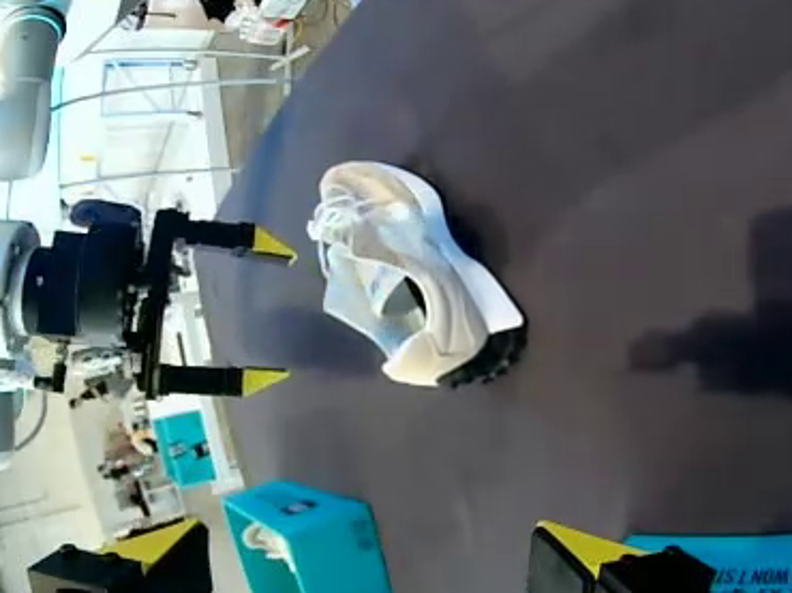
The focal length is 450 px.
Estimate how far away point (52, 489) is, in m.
5.71
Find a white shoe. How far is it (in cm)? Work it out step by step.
Position in the image: (405, 305)
Edges: (345, 320), (454, 243)
Span in the image = sqrt((454 - 345)^2 + (320 - 243)^2) = 133 px
Real span ≈ 12.3 cm
Distance = focal length * real span / span in the image = 450 * 12.3 / 133 = 41.6 cm
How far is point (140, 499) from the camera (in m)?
6.52
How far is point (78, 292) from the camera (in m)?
0.23
